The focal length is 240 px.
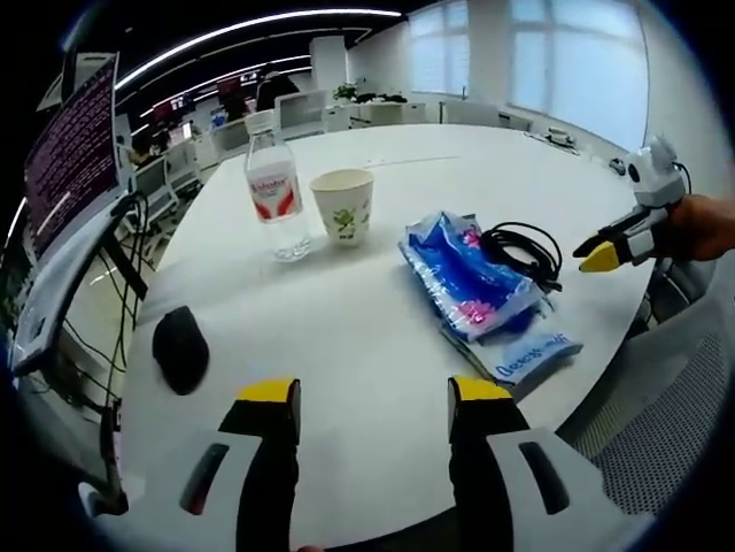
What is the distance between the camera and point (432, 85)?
117.80 inches

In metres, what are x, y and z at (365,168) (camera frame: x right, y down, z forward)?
(-0.021, -0.242, 0.524)

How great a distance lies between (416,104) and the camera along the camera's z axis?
2818 mm

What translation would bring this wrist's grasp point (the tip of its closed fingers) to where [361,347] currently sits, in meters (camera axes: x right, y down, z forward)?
(-0.009, 0.011, 0.071)

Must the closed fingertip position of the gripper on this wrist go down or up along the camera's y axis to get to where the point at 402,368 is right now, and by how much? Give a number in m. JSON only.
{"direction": "down", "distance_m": 0.023}

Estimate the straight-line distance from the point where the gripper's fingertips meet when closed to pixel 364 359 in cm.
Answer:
6.5

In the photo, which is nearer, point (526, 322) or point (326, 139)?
point (526, 322)

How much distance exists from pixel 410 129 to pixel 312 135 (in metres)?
1.225

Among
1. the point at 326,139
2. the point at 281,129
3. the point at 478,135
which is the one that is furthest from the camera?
the point at 281,129

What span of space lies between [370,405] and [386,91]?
5.516 meters

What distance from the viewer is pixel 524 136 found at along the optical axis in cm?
110.1

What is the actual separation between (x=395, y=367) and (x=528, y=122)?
291.5 cm

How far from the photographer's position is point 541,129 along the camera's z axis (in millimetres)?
1795

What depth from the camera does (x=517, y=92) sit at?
1.810 m

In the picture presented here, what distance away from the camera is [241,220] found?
0.378 metres

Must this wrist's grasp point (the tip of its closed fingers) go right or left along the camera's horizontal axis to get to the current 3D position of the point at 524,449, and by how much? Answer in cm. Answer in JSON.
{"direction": "right", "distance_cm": 4.9}

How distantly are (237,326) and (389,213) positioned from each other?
260 mm

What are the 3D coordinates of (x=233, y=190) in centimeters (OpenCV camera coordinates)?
(-35.1, -20.8, 50.7)

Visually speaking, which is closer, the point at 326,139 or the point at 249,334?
the point at 249,334

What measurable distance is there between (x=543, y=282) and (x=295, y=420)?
24.6 cm

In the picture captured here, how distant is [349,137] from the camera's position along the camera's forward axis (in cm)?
83.1

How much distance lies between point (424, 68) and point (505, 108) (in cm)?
188.7

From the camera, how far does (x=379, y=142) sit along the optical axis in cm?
73.5

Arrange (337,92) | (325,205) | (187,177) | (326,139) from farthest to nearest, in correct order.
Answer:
(337,92) > (187,177) > (326,139) > (325,205)

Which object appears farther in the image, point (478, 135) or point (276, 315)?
point (478, 135)

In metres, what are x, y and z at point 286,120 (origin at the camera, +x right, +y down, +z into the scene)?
(-0.710, -1.235, 1.582)

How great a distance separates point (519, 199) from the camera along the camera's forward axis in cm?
40.0
